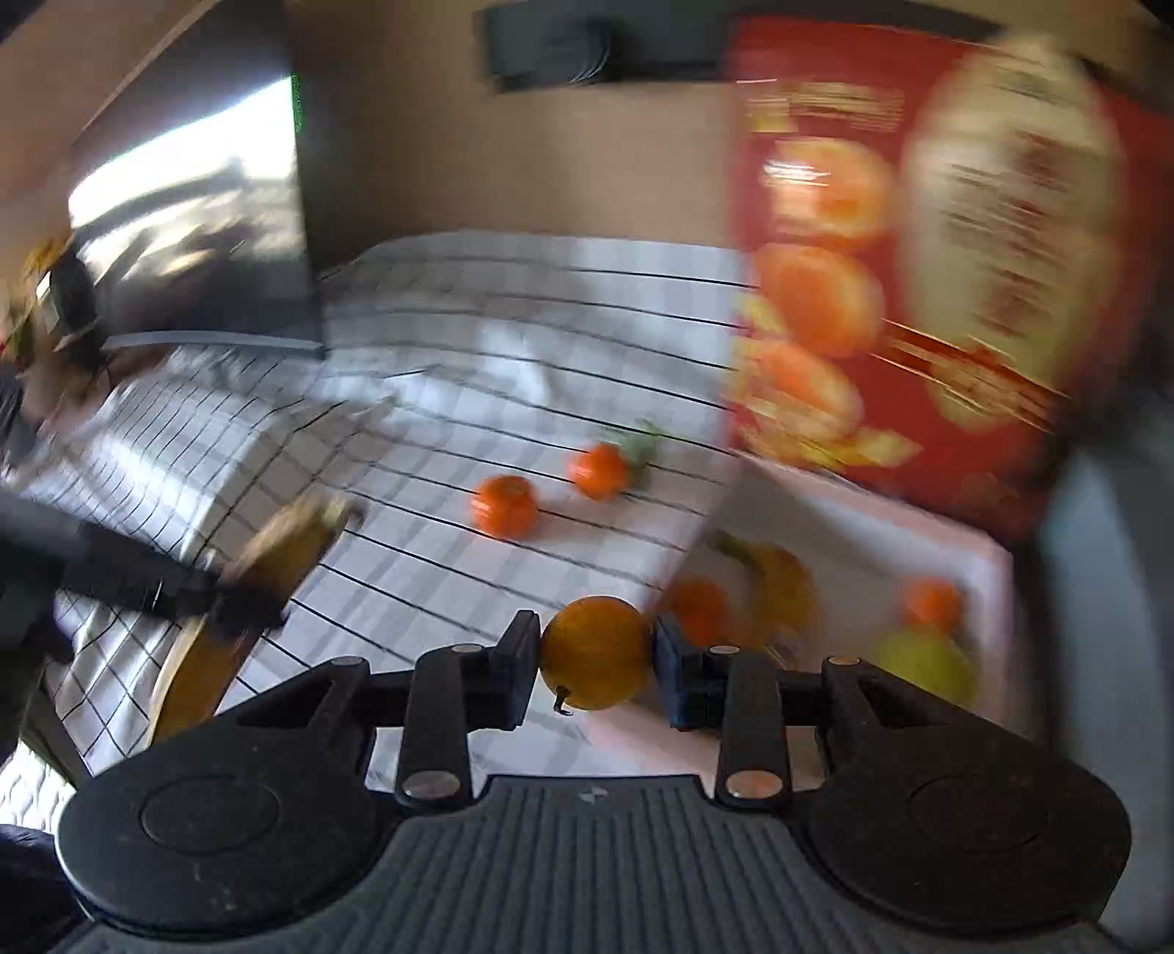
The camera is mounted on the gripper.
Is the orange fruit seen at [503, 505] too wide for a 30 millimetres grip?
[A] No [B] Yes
B

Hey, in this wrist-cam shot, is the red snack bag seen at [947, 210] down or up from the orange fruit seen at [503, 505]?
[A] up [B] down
A

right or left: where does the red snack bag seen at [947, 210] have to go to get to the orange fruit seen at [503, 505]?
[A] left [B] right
A

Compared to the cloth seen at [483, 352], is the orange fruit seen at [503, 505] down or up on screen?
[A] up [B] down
B

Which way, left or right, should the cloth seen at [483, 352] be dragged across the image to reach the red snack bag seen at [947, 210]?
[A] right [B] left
A

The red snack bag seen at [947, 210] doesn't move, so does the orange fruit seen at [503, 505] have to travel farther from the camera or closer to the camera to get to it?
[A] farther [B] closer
B

